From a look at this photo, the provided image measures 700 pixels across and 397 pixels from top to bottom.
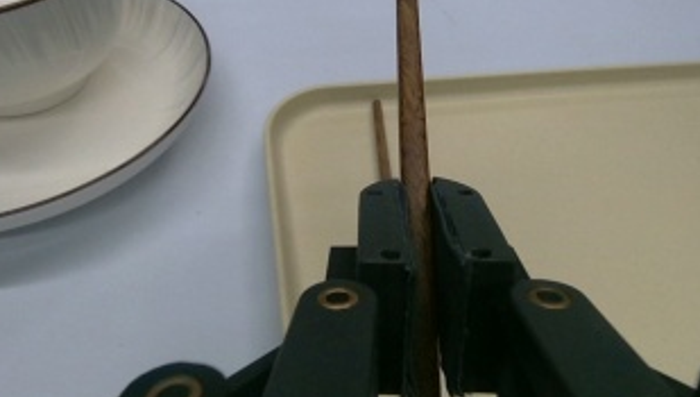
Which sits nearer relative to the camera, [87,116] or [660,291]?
[660,291]

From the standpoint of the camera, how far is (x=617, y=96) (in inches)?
11.17

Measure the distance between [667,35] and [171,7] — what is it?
1.081 ft

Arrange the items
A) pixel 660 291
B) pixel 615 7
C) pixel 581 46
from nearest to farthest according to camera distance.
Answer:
1. pixel 660 291
2. pixel 581 46
3. pixel 615 7

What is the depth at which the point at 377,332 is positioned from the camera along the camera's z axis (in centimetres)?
6.5

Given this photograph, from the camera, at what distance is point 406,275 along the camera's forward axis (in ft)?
0.250

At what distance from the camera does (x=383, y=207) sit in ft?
0.305

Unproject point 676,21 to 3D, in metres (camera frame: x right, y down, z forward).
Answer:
(0.241, -0.131, 0.351)

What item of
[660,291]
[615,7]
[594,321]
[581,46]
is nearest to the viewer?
[594,321]

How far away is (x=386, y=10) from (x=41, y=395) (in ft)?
0.945

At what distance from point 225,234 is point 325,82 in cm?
11.4

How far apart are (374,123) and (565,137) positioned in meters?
0.102

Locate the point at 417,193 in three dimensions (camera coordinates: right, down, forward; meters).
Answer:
(0.014, -0.001, 0.102)

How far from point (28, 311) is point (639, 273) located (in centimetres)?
24.2

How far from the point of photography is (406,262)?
76 millimetres

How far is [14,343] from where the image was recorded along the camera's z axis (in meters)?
0.175

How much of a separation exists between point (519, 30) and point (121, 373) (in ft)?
0.999

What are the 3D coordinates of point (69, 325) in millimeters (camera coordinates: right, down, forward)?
(-101, 46, 180)

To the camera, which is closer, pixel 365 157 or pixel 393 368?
pixel 393 368

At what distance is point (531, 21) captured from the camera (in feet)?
1.105

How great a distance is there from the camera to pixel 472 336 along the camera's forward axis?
0.078 metres

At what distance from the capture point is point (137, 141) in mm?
230

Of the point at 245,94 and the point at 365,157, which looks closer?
the point at 365,157
